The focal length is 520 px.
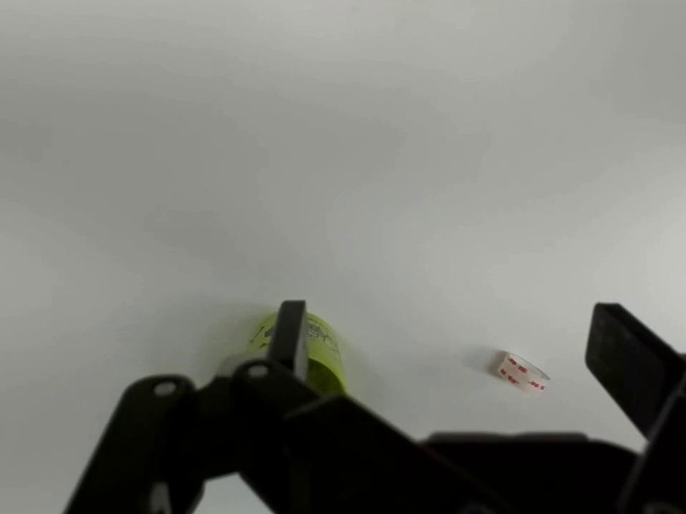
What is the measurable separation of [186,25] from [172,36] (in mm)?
14

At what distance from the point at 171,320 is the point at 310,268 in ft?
0.43

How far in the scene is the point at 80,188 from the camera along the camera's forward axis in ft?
1.41

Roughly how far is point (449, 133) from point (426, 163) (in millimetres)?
32

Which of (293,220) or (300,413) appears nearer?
(300,413)

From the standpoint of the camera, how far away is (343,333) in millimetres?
480

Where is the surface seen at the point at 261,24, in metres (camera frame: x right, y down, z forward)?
(-0.063, -0.181, 0.411)

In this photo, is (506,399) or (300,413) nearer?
(300,413)

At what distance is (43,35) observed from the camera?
402 mm

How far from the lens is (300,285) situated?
465 mm

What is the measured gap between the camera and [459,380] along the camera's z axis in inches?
19.72

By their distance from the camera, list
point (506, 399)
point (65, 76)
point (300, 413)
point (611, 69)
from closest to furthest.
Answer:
point (300, 413), point (65, 76), point (611, 69), point (506, 399)

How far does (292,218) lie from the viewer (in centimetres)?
45.0

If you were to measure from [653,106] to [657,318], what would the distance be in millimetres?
200

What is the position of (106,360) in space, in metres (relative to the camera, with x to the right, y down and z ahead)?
(-0.209, 0.092, 0.468)

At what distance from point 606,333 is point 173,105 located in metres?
0.37

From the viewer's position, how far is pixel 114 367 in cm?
47.0

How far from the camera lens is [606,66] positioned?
439 millimetres

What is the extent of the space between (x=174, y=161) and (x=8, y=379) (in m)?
0.24

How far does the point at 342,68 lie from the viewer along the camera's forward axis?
0.42 meters

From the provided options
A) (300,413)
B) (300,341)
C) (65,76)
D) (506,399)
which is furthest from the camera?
(506,399)

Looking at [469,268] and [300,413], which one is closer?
[300,413]

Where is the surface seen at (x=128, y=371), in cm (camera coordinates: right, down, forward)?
(-19.1, 10.3, 47.2)
